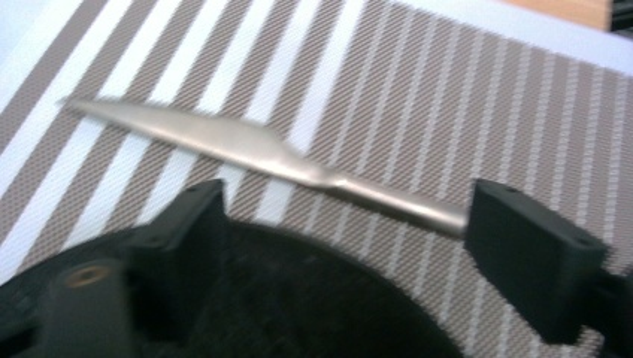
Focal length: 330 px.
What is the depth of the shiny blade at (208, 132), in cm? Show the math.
Real span ≈ 10.2 cm
Opposite edges: (111, 101), (327, 170)
Span in pixels = √((327 - 111)² + (170 - 101)²) = 227 px
Distance = focal length × real span / span in pixels = 330 × 10.2 / 227 = 14.8 cm
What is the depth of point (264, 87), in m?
0.155
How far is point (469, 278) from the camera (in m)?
0.135
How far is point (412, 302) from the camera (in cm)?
10.9
